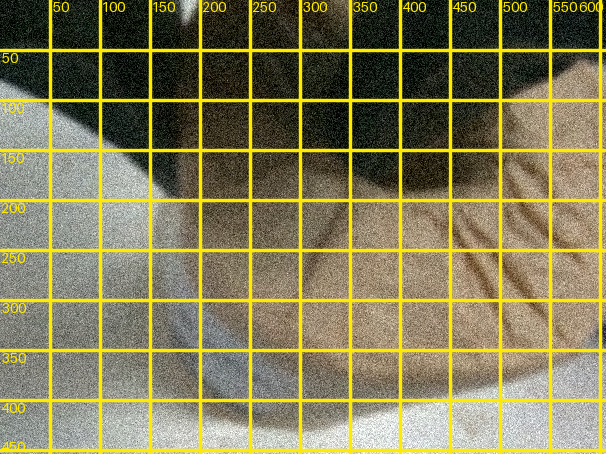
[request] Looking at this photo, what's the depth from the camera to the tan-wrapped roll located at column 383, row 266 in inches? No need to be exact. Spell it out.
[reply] four inches
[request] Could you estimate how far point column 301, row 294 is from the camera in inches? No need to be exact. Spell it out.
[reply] four inches
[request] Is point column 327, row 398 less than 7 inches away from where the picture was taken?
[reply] yes
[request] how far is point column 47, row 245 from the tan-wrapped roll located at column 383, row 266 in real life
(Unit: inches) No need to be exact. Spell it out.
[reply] eight inches
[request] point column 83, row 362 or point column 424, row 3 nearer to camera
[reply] point column 424, row 3
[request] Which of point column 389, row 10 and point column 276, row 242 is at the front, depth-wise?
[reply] point column 389, row 10
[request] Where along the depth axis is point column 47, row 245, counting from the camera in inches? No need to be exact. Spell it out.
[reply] ten inches
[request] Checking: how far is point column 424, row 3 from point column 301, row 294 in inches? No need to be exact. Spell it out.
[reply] two inches
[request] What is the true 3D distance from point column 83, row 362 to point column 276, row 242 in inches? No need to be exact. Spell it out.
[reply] seven inches
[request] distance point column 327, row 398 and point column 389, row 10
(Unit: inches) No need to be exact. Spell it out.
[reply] three inches
